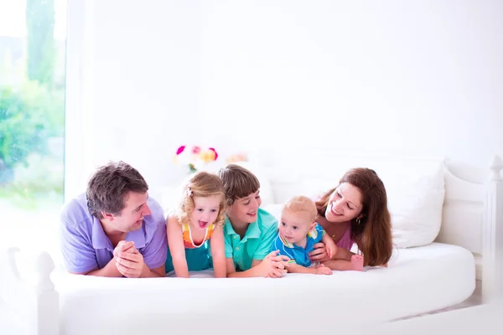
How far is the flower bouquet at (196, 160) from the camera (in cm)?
376.8
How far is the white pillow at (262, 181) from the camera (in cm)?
332.2
